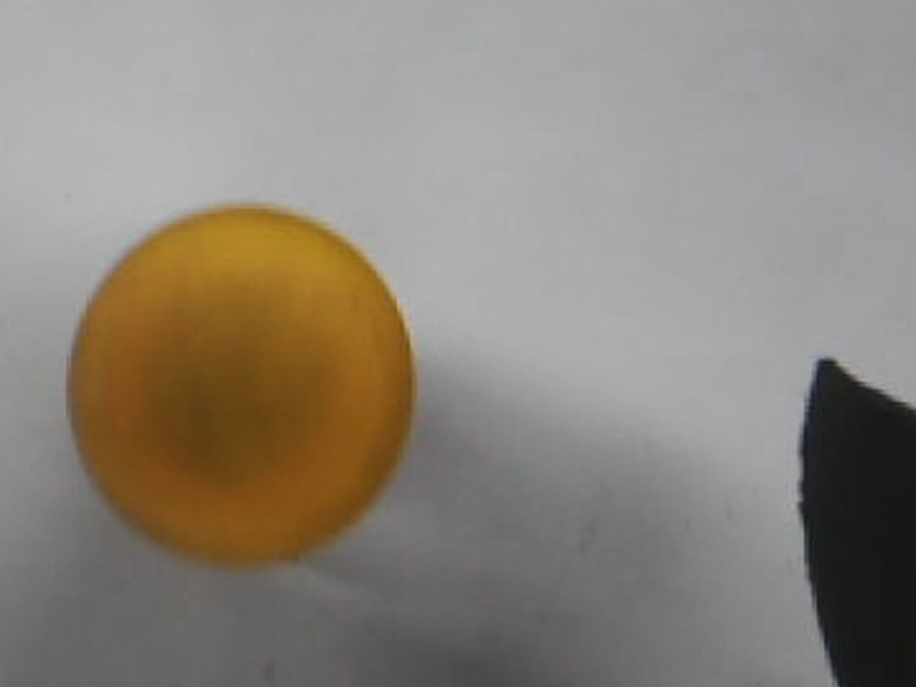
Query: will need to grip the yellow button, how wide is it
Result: Roughly 0.039 meters
